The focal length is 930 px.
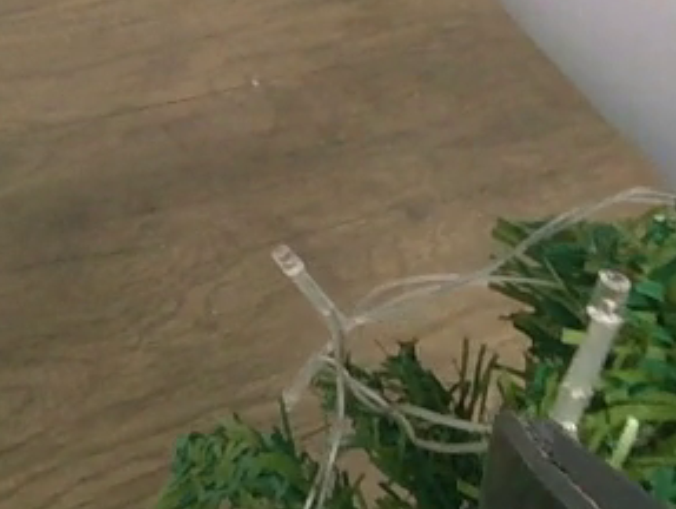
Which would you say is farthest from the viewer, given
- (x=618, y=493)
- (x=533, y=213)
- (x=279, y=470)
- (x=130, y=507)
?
(x=533, y=213)

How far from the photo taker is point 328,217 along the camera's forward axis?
595 mm

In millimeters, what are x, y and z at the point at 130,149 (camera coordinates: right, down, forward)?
(-128, -64, 558)

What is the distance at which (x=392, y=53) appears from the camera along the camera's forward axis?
72.7 cm

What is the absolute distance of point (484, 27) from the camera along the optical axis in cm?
80.4

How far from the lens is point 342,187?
61.6 cm

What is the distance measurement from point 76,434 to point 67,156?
0.568ft

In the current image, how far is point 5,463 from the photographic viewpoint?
0.42m

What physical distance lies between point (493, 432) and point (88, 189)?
458 mm

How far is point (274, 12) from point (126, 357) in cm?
32.8

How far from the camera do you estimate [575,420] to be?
155 mm

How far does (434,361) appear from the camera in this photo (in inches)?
22.27

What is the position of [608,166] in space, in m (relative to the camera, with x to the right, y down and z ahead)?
(0.213, -0.072, 0.759)

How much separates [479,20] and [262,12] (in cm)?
21.7

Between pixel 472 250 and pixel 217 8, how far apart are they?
255mm

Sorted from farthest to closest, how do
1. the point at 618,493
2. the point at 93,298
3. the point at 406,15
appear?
the point at 406,15, the point at 93,298, the point at 618,493

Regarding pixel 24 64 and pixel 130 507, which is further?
pixel 24 64

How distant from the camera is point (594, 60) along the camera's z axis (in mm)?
858

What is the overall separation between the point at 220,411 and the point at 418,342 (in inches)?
5.49

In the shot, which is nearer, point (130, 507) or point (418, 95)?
point (130, 507)

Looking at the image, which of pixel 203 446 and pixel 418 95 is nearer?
pixel 203 446

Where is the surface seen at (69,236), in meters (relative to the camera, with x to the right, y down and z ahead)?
(-0.149, -0.009, 0.503)

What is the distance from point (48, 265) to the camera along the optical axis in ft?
1.60
